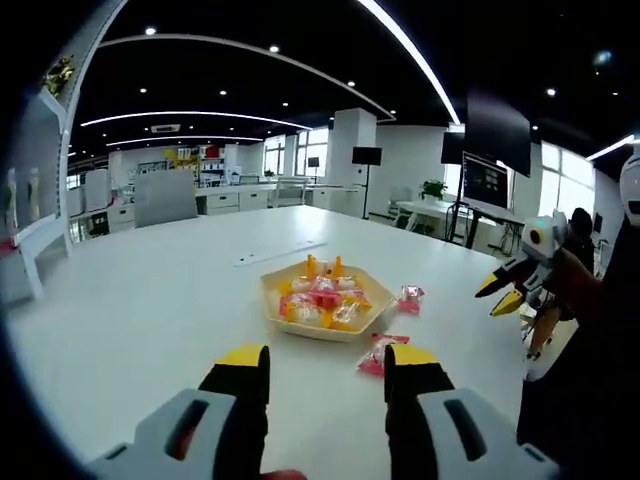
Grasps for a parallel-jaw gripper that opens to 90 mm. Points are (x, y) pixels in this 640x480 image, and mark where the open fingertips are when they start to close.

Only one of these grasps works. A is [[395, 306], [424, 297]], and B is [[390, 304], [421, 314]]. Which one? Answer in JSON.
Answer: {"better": "A", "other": "blocked"}

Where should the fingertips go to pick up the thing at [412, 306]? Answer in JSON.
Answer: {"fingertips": [[394, 296], [423, 305]]}

